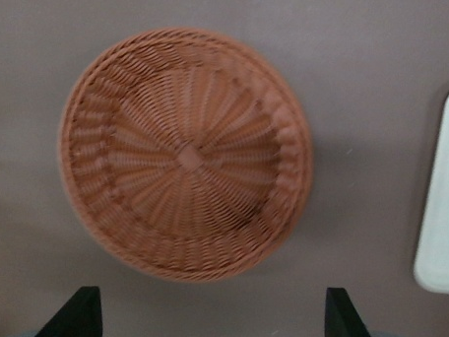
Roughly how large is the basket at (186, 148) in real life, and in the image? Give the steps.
True span ≈ 28.8 cm
Opposite edges: (185, 29), (185, 280)
Apparent span = 280 - 29 = 251 px
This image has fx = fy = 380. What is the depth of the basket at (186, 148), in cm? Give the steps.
Depth = focal length × true span / apparent span = 380 × 28.8 / 251 = 43.6 cm
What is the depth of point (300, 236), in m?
0.50
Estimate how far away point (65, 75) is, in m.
0.48
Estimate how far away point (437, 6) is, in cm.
41.6
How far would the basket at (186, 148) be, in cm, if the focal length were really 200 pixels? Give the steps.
Depth = focal length × true span / apparent span = 200 × 28.8 / 251 = 22.9 cm
